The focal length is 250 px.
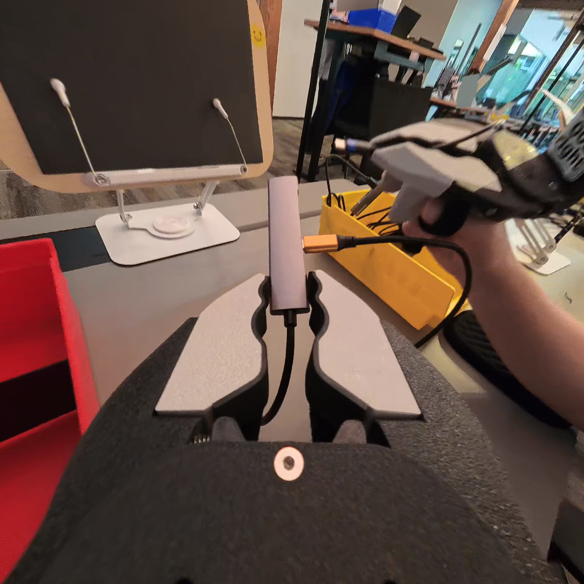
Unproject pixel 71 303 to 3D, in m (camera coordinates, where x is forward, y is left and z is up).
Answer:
(0.265, 0.238, -0.013)

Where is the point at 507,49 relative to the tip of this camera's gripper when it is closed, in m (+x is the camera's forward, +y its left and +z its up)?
(4.707, -4.274, 4.794)

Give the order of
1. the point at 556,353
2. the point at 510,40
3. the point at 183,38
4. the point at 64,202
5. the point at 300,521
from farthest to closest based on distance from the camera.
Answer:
the point at 510,40 → the point at 64,202 → the point at 183,38 → the point at 556,353 → the point at 300,521

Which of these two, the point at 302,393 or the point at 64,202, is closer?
the point at 302,393

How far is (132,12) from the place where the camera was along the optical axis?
0.273 m

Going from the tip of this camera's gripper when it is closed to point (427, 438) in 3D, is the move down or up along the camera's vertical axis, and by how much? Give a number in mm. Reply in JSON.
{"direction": "down", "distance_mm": 43}

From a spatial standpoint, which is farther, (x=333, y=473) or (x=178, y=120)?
(x=178, y=120)

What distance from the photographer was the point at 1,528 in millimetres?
178

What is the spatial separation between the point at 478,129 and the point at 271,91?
124.68 inches

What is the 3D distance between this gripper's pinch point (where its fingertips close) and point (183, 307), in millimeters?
261

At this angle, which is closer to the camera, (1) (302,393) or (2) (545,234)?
(1) (302,393)

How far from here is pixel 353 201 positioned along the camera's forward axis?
1.725 feet

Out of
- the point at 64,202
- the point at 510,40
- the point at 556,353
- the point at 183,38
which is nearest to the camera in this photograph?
the point at 556,353

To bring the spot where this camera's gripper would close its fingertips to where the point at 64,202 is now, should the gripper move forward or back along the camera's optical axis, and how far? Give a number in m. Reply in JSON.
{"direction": "forward", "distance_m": 1.563}

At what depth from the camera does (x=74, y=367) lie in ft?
0.564

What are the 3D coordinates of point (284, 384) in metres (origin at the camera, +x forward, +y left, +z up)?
(0.130, 0.004, -0.049)

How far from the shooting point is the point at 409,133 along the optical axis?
6.78 inches

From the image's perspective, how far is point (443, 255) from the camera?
245 millimetres

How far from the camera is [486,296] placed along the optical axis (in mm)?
264

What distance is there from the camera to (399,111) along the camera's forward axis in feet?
4.170

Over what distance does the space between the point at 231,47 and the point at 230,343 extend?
1.459ft

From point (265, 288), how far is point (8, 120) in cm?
33.8

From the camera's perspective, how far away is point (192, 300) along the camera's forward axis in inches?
14.26

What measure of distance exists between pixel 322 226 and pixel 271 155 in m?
0.159

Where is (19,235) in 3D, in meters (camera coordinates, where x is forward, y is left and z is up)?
(0.391, 0.435, 0.089)

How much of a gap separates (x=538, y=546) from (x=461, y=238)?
0.296 m

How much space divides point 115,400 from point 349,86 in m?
3.341
